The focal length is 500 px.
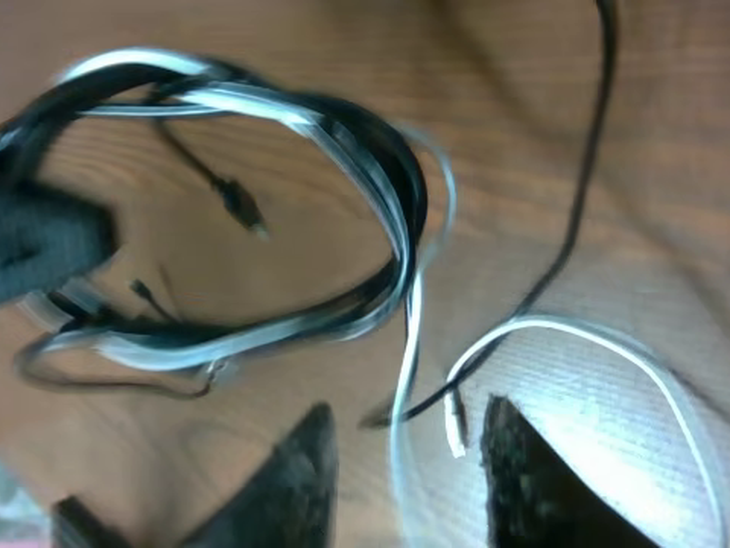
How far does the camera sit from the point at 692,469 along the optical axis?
201 millimetres

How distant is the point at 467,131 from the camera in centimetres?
25.8

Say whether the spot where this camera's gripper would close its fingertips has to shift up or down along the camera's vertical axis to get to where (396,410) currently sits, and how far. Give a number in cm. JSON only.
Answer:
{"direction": "down", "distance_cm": 4.9}

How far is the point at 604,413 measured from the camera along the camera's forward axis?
0.22 metres

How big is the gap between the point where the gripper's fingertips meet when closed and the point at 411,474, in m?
0.22

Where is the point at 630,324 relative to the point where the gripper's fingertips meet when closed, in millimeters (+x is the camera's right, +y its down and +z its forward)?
(113, -11, 119)

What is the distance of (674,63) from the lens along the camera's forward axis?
0.20 meters

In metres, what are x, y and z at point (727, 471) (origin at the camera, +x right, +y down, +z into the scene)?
(0.151, 0.082, 0.193)

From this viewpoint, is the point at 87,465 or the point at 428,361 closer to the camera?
the point at 428,361

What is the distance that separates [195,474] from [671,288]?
0.42m

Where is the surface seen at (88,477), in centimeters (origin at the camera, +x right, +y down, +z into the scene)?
(-33.0, 24.4, 61.3)

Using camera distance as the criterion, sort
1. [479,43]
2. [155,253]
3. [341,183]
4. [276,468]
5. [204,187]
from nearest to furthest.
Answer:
[276,468] → [479,43] → [341,183] → [204,187] → [155,253]

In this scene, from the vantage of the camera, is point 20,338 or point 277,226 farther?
point 20,338

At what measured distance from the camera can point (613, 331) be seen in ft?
0.72

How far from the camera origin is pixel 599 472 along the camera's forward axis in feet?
0.74

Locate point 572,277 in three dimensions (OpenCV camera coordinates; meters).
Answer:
(0.099, 0.002, 0.229)

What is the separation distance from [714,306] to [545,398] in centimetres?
8.7

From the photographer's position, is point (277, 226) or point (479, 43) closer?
point (479, 43)

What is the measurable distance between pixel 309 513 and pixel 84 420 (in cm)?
63.5

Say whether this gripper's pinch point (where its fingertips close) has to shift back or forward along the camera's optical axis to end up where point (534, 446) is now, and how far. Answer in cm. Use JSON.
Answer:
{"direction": "back", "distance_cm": 2.2}

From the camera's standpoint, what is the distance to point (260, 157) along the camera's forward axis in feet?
1.20

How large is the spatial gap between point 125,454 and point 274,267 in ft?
1.07

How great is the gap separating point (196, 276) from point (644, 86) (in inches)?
14.08

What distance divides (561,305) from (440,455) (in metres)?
0.12

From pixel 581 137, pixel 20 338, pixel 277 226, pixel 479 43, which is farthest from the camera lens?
pixel 20 338

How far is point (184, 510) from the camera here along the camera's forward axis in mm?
477

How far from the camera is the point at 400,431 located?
0.30 metres
